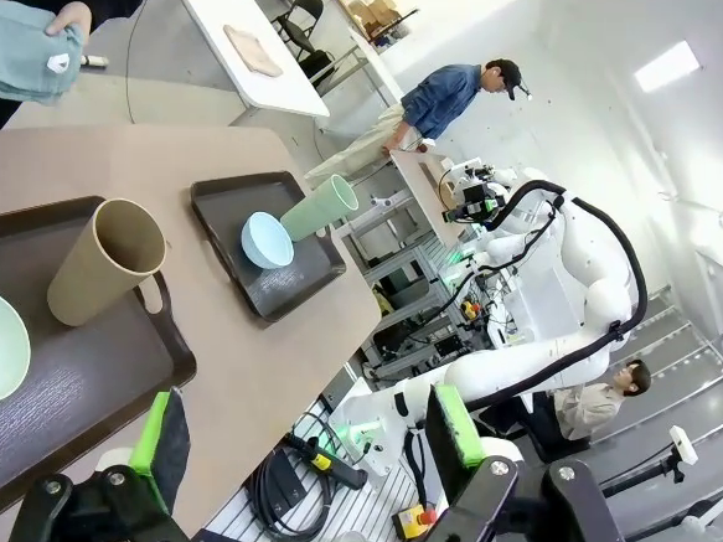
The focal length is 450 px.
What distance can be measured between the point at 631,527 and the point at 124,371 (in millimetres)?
3444

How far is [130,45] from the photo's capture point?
85.44 inches

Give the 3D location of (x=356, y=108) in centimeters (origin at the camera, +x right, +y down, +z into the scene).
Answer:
(-3.3, -126.4, 335.8)

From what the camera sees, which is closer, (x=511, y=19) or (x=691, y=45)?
(x=691, y=45)

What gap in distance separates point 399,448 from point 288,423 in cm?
45.0

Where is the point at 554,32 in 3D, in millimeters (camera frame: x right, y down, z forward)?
(1897, -2293, 3672)

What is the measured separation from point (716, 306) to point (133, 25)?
530.1cm

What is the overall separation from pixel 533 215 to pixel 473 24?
2.535 meters

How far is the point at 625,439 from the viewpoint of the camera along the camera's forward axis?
3.355 m

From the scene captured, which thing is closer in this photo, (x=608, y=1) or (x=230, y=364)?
(x=230, y=364)

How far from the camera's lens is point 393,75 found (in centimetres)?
318.6

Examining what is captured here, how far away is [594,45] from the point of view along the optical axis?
3033 mm

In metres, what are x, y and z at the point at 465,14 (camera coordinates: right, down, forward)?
(0.792, -1.904, 2.923)

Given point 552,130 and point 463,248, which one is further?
point 552,130

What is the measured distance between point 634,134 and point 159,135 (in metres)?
4.061

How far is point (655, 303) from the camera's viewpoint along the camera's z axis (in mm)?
4585

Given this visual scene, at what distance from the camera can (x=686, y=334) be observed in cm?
397.4

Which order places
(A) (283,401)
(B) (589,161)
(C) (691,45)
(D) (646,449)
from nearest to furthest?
(A) (283,401), (C) (691,45), (D) (646,449), (B) (589,161)

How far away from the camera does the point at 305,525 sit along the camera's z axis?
0.800 metres

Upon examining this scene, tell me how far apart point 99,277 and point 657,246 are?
5223 mm

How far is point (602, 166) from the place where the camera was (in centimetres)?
424.1

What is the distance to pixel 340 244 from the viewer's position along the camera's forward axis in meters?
1.181

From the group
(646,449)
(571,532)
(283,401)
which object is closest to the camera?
(571,532)
